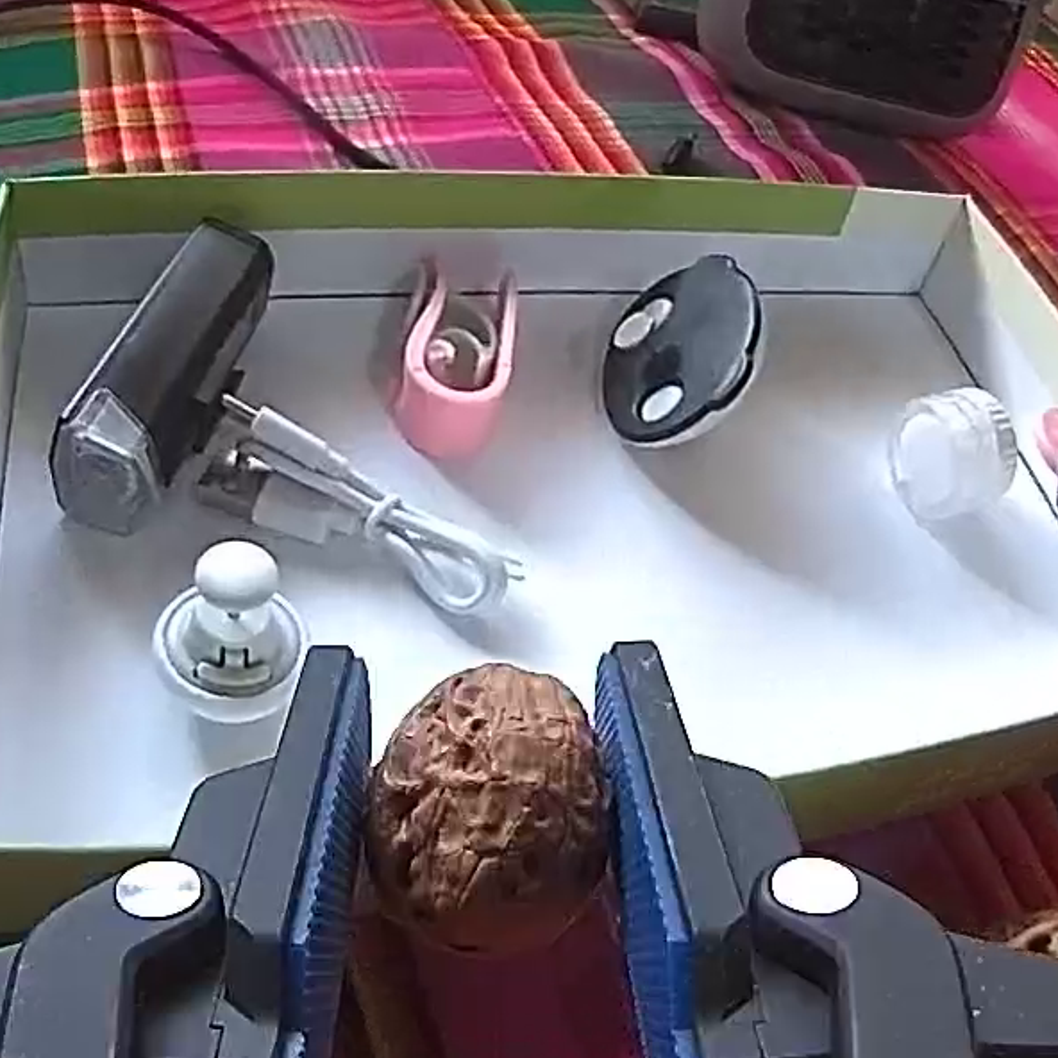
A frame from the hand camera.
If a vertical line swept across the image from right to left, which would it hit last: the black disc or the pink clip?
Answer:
the pink clip
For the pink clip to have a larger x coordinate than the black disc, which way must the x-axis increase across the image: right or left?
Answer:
left
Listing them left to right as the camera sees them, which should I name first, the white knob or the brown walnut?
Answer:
the white knob
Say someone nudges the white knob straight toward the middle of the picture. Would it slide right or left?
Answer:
right
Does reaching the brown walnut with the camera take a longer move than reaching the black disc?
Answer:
no
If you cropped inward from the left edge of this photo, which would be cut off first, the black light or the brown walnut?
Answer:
the black light
